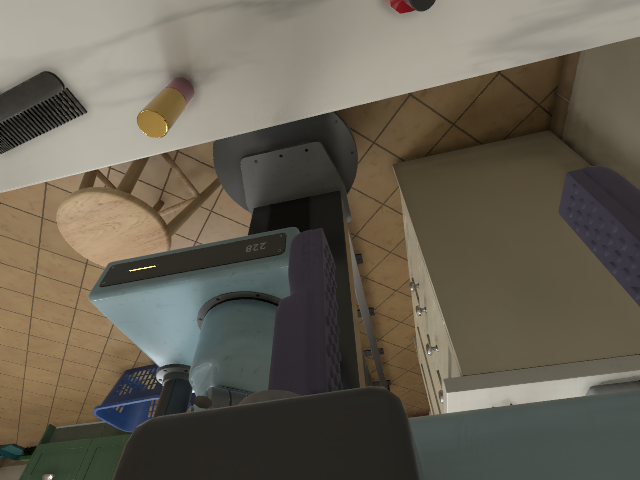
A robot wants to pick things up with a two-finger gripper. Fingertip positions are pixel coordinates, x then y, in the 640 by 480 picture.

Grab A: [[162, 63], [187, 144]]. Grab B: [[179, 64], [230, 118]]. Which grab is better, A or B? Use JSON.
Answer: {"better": "A", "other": "misses"}

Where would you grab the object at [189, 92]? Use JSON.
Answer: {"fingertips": [[141, 85], [190, 127]]}

